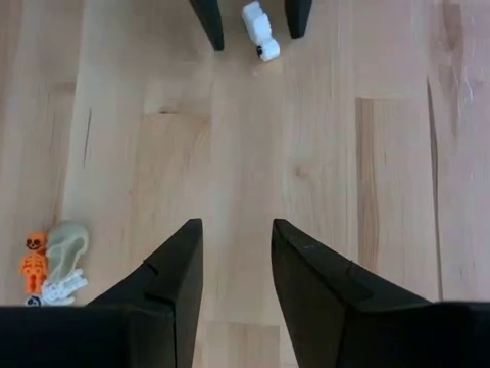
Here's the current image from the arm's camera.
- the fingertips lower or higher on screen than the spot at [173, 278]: Higher.
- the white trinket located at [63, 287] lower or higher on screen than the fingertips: Lower.
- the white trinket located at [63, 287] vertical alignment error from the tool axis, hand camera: 6.3 cm down.
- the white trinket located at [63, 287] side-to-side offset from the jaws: 9.2 cm left.
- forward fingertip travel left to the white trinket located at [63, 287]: 5.5 cm.
